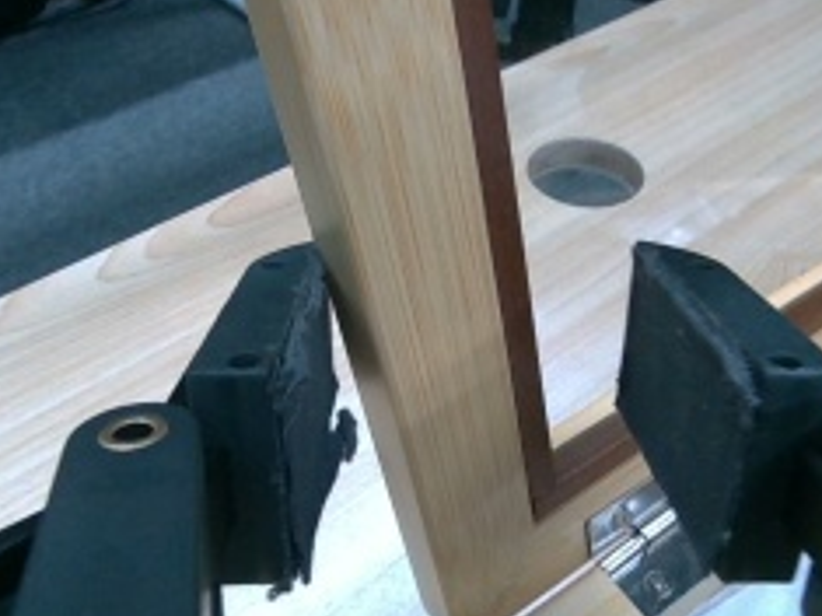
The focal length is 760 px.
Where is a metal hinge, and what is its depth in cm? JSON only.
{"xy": [645, 551], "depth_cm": 13.1}
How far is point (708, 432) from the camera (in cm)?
8.5
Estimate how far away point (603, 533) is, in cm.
12.9
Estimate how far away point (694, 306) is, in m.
0.090
